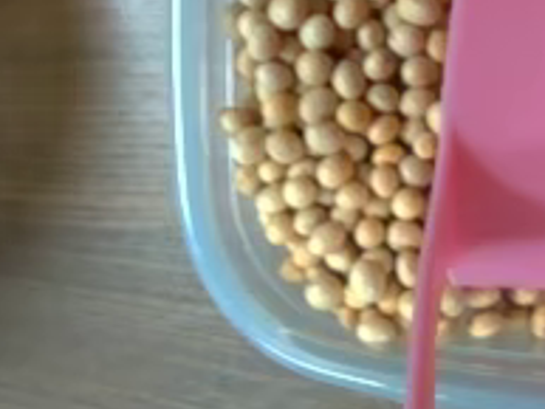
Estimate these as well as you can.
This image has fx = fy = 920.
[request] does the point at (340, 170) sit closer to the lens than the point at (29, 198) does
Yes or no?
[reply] yes
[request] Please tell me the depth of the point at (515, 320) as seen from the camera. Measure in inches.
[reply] Roughly 6.6 inches from the viewpoint.
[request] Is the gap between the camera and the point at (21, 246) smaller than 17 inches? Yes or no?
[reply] yes
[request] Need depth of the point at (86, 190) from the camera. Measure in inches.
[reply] Approximately 11.8 inches.
